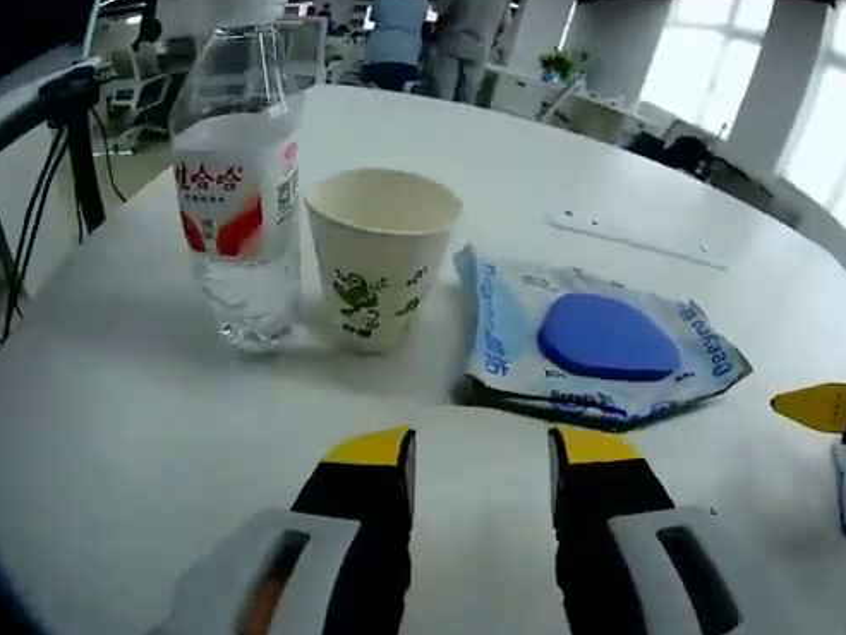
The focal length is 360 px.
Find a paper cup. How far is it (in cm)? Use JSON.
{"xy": [407, 210], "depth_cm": 19.3}
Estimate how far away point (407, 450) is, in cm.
9.5
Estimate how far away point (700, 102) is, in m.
2.802
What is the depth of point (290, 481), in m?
0.123
